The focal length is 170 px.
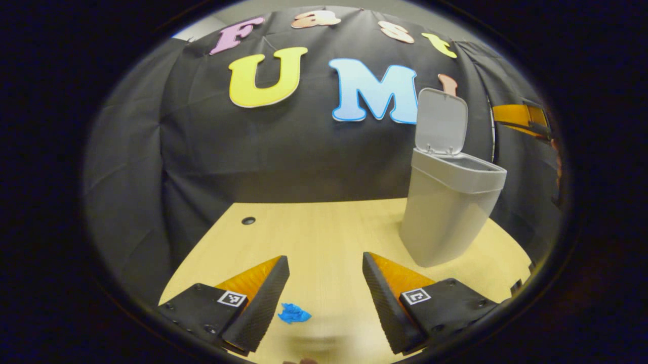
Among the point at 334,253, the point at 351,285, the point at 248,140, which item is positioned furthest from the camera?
the point at 248,140

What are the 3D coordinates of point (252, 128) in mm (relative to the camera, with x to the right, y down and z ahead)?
(-257, -229, 500)

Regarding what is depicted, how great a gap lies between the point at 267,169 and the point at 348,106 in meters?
0.379

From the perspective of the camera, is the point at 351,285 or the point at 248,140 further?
the point at 248,140

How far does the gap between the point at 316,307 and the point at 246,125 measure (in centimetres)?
63.2

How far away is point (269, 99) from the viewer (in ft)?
1.471

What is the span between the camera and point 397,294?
0.220 feet

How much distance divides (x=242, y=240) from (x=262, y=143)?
1.232 feet

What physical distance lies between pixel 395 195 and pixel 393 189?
33 mm

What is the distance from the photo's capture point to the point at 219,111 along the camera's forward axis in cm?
46.5

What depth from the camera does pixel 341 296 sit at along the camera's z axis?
0.822 feet

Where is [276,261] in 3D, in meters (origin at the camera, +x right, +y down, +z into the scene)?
(-0.041, 0.074, 0.120)

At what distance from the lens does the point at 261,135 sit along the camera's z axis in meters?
0.513

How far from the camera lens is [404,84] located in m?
0.412

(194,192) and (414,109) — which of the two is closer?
(414,109)

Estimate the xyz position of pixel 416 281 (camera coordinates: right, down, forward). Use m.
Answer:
(0.061, 0.073, 0.077)

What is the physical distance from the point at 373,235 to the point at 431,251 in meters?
0.191

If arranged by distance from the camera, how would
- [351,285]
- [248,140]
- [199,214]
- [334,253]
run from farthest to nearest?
1. [199,214]
2. [248,140]
3. [334,253]
4. [351,285]

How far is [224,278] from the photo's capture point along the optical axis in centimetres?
27.2

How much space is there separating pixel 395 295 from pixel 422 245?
28.8 cm

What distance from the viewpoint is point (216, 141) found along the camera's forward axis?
517 millimetres

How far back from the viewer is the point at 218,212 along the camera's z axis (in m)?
0.665

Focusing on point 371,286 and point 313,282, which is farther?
point 313,282
